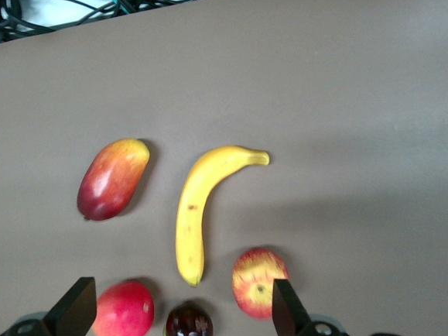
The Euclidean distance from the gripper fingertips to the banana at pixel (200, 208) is 19.7 cm.
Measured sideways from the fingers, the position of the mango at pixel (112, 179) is 9.8 cm to the left.
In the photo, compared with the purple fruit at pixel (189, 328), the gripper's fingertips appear higher.
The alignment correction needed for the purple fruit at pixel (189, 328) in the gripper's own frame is 0.6 cm to the left and 13.2 cm down.
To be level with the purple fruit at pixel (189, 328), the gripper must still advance 18.4 cm.
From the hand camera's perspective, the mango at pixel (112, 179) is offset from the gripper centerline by 4.7 cm up.
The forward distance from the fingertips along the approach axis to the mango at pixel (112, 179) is 20.0 cm.
